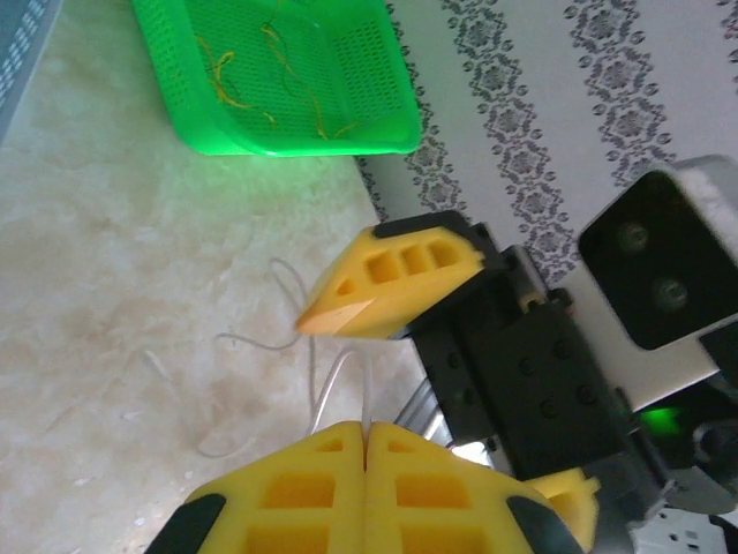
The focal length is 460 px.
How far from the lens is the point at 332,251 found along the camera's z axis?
0.58 meters

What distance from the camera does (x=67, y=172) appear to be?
348 millimetres

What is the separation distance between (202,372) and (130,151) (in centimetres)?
20.3

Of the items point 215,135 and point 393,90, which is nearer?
point 215,135

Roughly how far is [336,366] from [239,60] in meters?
0.37

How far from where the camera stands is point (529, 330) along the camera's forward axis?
16.1 centimetres

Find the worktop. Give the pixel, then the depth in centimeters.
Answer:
(138, 266), 37.8 centimeters

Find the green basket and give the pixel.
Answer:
[300, 139]

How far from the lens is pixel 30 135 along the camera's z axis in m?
0.33

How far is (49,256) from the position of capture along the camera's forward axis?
326mm

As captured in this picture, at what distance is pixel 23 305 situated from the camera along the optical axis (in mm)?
308

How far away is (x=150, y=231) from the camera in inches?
15.48

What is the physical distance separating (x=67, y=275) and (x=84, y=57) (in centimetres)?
19.0

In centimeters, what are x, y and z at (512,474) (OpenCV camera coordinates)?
(5.7, 7.3, 17.0)

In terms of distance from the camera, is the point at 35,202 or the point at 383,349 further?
the point at 383,349

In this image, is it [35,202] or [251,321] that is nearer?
[35,202]

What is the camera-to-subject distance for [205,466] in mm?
387

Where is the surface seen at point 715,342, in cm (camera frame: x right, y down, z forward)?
(9.2, 1.6, 11.6)

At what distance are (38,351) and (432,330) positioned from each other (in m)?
0.28
